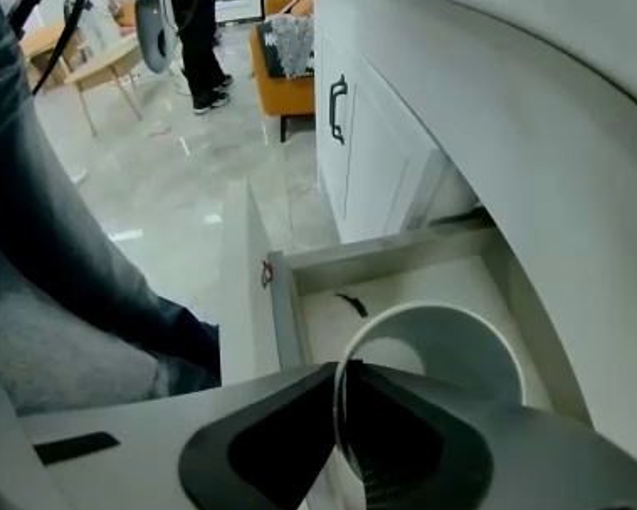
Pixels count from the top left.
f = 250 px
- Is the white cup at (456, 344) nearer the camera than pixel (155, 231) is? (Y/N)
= Y
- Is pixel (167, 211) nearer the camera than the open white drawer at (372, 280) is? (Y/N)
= N
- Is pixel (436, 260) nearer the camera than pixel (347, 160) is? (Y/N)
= Y
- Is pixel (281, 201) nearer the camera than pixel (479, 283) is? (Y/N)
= N
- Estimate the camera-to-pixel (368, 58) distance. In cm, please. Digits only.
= 26.6
